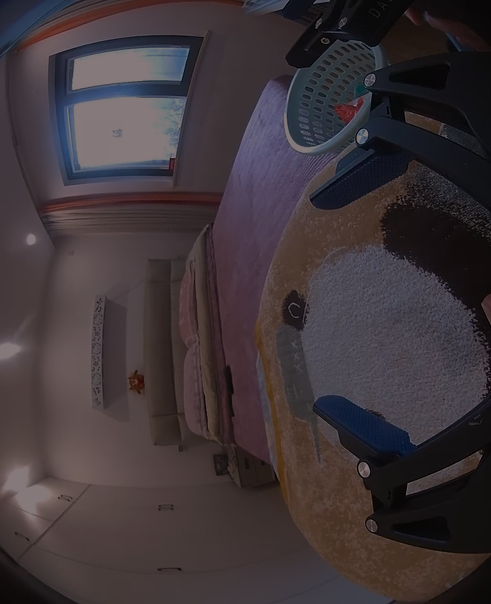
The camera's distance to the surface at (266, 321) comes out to 1.2 ft.
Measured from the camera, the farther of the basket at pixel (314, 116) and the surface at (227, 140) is the surface at (227, 140).
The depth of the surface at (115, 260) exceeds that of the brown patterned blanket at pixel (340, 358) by 7.1 ft.
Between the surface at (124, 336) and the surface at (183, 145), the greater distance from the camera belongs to the surface at (124, 336).
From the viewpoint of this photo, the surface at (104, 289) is 7.4 ft away.
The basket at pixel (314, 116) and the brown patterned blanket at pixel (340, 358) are 1.5 ft apart.
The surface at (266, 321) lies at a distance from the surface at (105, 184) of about 8.2 ft.
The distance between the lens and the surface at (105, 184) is 6.2 ft.
